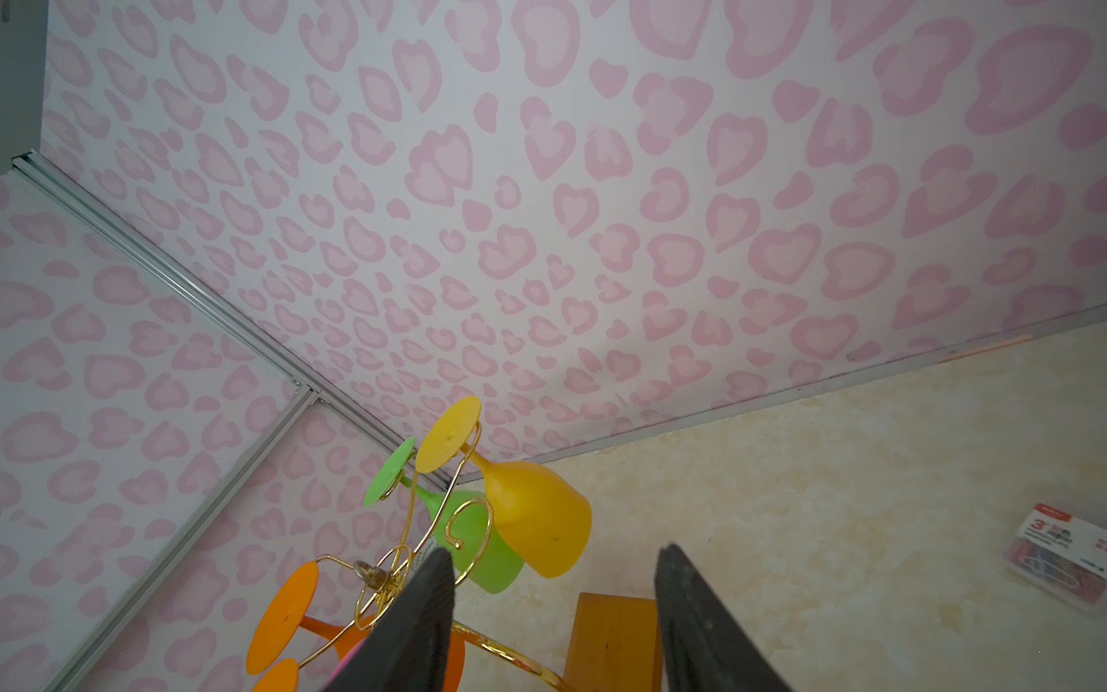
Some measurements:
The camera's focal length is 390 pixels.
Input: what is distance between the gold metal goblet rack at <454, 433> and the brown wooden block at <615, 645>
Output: 12.8 inches
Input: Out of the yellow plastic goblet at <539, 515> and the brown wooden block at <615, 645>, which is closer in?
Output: The yellow plastic goblet
